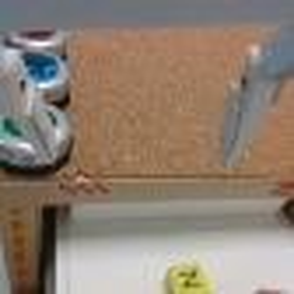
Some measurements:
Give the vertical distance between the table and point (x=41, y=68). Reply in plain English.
It's 36 mm up.
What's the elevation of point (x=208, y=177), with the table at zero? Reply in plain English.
Its height is 0 mm.
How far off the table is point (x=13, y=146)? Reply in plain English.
It's 33 mm up.
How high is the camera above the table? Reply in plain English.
It's 274 mm up.
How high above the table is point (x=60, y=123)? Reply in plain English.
It's 37 mm up.
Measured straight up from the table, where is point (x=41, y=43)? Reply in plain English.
It's 39 mm up.
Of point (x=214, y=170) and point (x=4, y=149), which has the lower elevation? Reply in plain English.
Point (x=214, y=170) is lower.
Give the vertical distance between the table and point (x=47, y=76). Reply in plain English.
It's 40 mm up.
